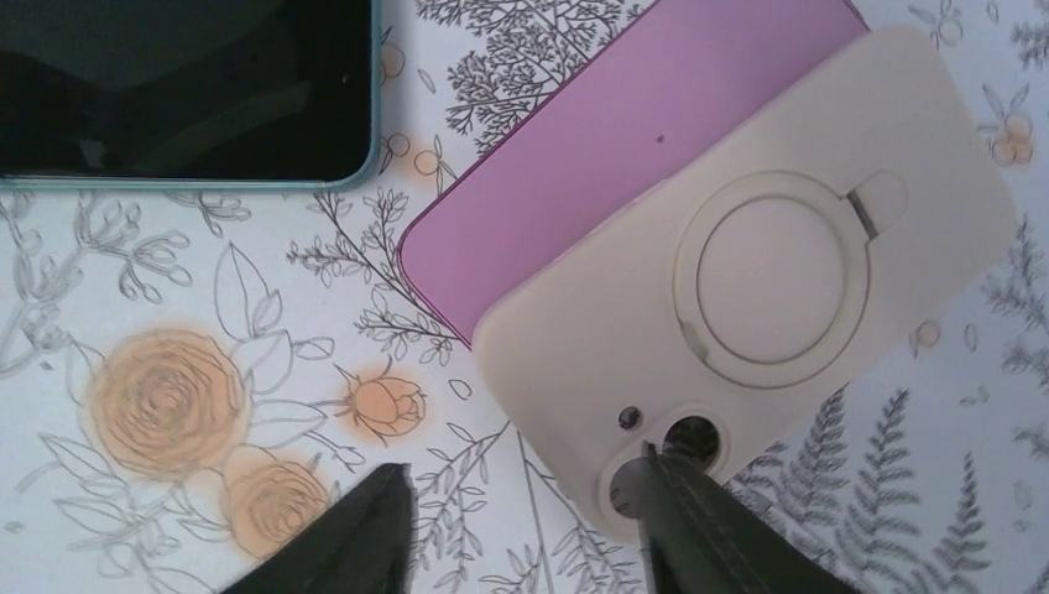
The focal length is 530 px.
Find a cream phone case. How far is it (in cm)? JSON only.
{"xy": [777, 262], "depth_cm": 13.8}
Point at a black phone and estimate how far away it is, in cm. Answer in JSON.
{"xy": [165, 92], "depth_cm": 13.3}
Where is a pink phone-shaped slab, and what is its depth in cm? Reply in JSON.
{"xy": [708, 56], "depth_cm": 15.2}
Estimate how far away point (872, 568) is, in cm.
15.7
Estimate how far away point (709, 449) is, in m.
0.14
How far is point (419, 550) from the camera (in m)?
0.14
